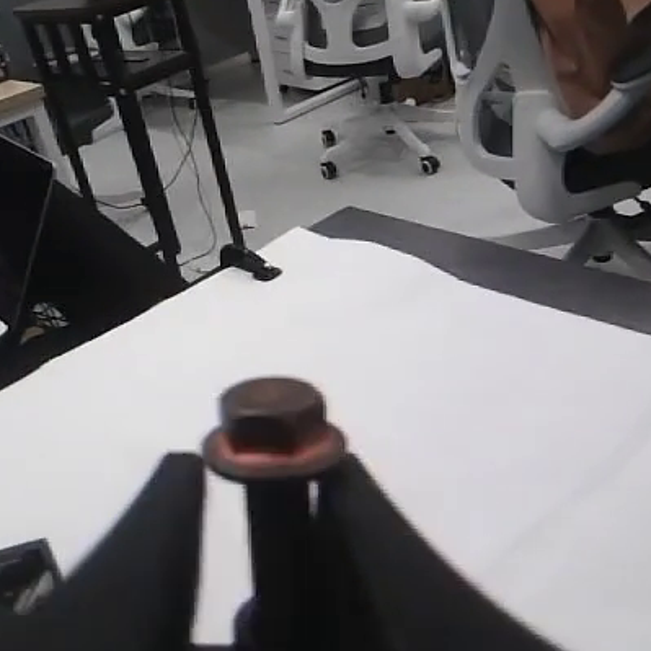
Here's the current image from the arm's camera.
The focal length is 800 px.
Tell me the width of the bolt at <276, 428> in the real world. about 1.5cm
